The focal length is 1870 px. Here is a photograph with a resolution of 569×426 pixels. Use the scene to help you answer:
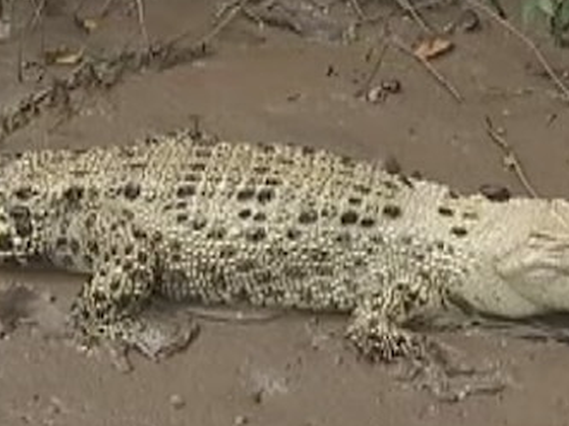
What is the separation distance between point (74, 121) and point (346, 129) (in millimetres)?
867

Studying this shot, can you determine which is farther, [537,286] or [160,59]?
[160,59]

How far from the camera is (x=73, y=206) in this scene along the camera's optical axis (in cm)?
511

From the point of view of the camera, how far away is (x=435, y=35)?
616 centimetres

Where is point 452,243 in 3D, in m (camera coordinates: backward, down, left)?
(-4.93, 0.08, -0.44)

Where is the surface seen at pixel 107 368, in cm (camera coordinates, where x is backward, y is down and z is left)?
(-467, 39, 44)

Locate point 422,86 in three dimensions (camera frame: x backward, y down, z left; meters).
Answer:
(-5.94, -0.40, -0.43)

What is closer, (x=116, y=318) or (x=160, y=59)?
(x=116, y=318)

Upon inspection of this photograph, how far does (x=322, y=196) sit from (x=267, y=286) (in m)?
0.29

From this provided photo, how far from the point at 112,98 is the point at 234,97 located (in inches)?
15.5

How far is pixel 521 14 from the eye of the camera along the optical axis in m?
6.15

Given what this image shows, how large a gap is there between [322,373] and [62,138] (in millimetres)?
1548

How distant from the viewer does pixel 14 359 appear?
4.69 meters

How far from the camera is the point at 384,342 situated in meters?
4.70

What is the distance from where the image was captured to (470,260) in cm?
490

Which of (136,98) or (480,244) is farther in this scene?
(136,98)

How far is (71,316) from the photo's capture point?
4882mm

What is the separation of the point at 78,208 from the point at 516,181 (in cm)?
129

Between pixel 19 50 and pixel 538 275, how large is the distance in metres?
2.25

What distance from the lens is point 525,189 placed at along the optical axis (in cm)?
541

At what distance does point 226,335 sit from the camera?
190 inches
